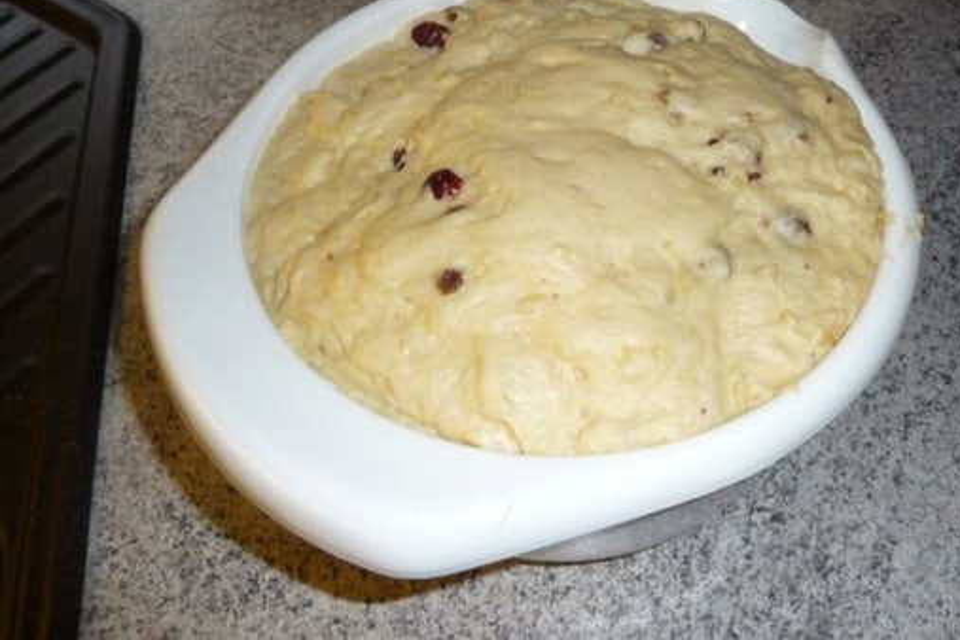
Work out how far the pale yellow dough at 565,226 is from the camera's viewpoint. No need to be exact.
=> About 19 inches.
Need depth of the point at 720,144 from the camera. No need to be exact.
=> About 20 inches.
For the log: distance between the white ceramic bowl at 415,470 and the pale yellow dough at 565,226? No need to be exact.
=> About 4 inches.
What's the distance to the white ceramic bowl at 415,470 from the camera position? No need to be exact.
=> About 18 inches.
In this picture, how far from the camera is the point at 343,440? No need to be exact.
=> About 18 inches.
Which one is closer to the lens, the point at 711,160 or the point at 19,470, in this image?
=> The point at 711,160.
In the actual world, the point at 343,440 is how far from the point at 720,144? No need to be exact.
=> About 7 inches.
